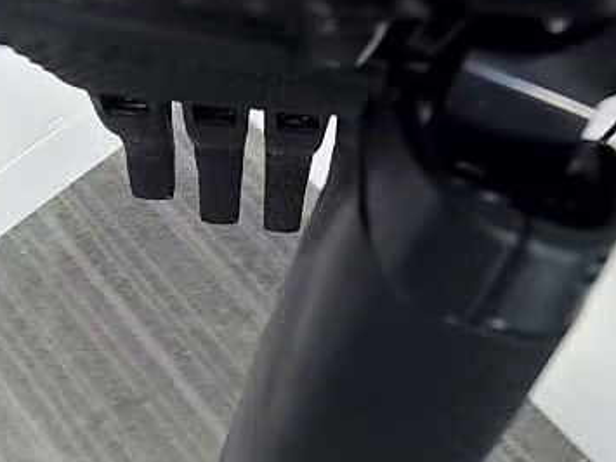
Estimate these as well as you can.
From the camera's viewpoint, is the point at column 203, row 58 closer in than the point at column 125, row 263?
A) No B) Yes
B)
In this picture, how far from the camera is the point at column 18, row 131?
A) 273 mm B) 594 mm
B)
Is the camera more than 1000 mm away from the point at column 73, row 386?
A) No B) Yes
A)
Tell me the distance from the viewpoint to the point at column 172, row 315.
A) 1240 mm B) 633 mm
B)
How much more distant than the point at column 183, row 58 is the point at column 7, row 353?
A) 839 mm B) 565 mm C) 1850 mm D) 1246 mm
B)
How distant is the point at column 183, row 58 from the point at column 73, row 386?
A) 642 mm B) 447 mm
A)
